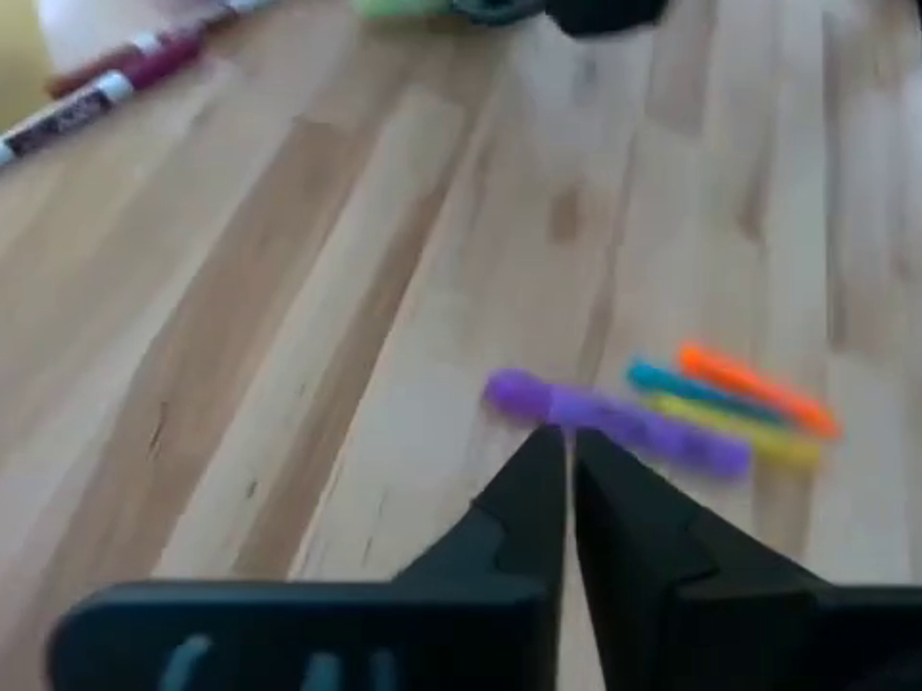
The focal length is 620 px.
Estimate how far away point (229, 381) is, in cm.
25.4
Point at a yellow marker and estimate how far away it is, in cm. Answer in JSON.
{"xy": [786, 448], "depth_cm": 29.4}
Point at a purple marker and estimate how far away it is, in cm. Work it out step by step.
Position in the image: (567, 405)
Opposite edges: (486, 384), (750, 460)
Span in the image = sqrt((750 - 486)**2 + (460 - 384)**2) = 275 px
Physical span ~ 12.3 cm
Distance from the camera = focal length * physical span / span in the image = 620 * 12.3 / 275 = 27.7 cm
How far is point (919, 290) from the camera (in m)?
0.375
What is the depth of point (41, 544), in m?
0.213
